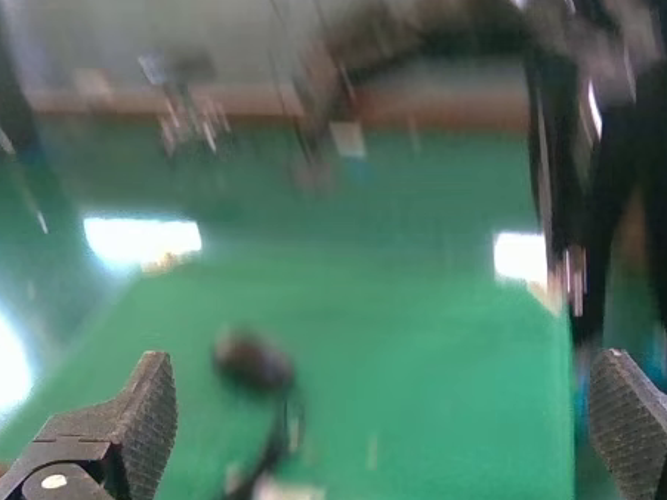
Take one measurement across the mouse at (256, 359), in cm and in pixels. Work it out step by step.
Physical span ≈ 5.9 cm
Opposite edges: (242, 387), (266, 341)
Span in pixels = √((266 - 242)² + (387 - 341)²) = 52 px
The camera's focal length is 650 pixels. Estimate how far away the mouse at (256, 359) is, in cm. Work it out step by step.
Distance from the camera = focal length · physical span / span in pixels = 650 · 5.9 / 52 = 73.8 cm
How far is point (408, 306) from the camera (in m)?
0.791
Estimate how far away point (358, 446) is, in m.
0.637
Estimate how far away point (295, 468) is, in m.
0.621
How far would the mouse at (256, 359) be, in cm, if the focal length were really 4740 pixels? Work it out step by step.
Distance from the camera = focal length · physical span / span in pixels = 4740 · 5.9 / 52 = 537.8 cm
